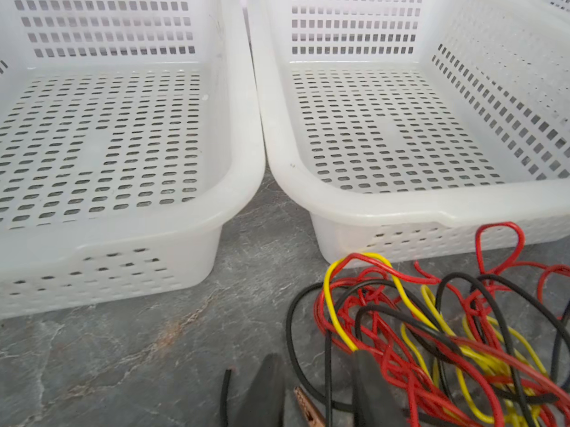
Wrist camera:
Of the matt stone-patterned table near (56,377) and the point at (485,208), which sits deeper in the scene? The farther one is the matt stone-patterned table near (56,377).
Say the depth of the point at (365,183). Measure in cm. Somewhere near 25.9 centimeters.
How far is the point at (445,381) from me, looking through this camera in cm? The depth is 16.9 centimeters.
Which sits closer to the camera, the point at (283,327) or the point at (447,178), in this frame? I'd say the point at (283,327).
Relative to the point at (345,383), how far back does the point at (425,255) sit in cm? About 2.7 centimeters.
